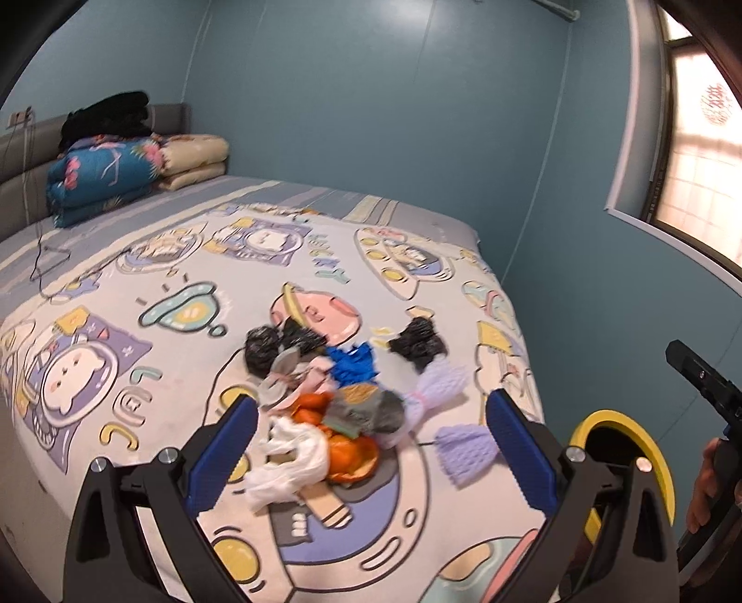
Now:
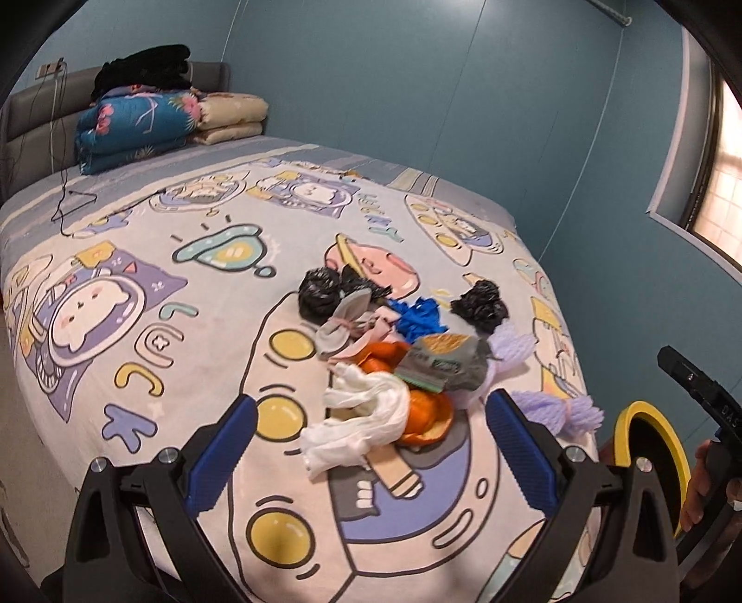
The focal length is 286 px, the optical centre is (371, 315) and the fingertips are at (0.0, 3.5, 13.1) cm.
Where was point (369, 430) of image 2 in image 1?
[293, 473]
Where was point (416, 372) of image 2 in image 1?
[338, 420]
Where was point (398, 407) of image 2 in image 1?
[315, 454]
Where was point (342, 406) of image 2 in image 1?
[276, 453]
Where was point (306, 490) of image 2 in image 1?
[251, 521]
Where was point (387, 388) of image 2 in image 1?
[306, 438]
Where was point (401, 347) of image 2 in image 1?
[328, 396]
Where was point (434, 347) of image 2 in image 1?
[350, 398]
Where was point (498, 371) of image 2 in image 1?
[428, 408]
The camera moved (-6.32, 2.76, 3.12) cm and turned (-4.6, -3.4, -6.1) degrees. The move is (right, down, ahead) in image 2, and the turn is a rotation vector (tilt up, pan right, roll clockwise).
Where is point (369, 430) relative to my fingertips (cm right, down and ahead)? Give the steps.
Match in image 1: (293, 473)
Lens distortion: too large to triangulate
Depth: about 18.6 cm
Right of the camera: about -0.2 cm
Down from the camera: about 7.9 cm
Offset = (right, down, depth) - fingertips = (-0.2, 7.9, 18.6) - (0.0, 3.5, 13.1) = (-0.2, 4.4, 5.5) cm
Between the fingers? no
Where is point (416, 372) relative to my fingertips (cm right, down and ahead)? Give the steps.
Match in image 1: (338, 420)
Lens distortion: small
With the camera's turn undone = (338, 420) rotated by (4.6, 3.4, 6.1) degrees = (346, 391)
Disparity in x = 346 - 416 = -70 px
Pixels from centre = 346 - 371 = -25 px
Depth = (focal length * move right - pixels from centre * move ahead) / disparity = (286 * (-6.32) - (-25) * 3.12) / (-70) = (-1807.52 - (-78)) / (-70) = -1729.52 / (-70) = 24.7 cm
Right of the camera = (x - centre x) * depth / focal length = (416 - 371) * 24.7 / 286 = 3.9 cm
Down from the camera = (y - centre y) * depth / focal length = (372 - 315) * 24.7 / 286 = 4.9 cm
Offset = (right, down, depth) - fingertips = (3.9, 4.9, 24.7) - (0.0, 3.5, 13.1) = (3.9, 1.4, 11.6) cm
Between the fingers? no
